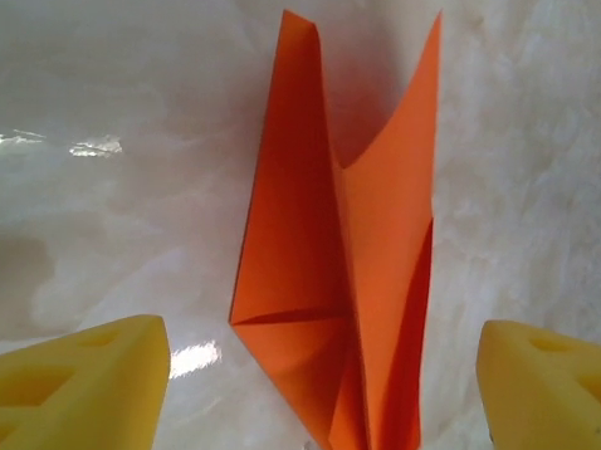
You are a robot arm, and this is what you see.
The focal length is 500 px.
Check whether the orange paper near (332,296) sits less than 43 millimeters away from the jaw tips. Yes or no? No.
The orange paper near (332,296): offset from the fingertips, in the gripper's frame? Right by 3 millimeters, down by 49 millimeters, forward by 69 millimeters.
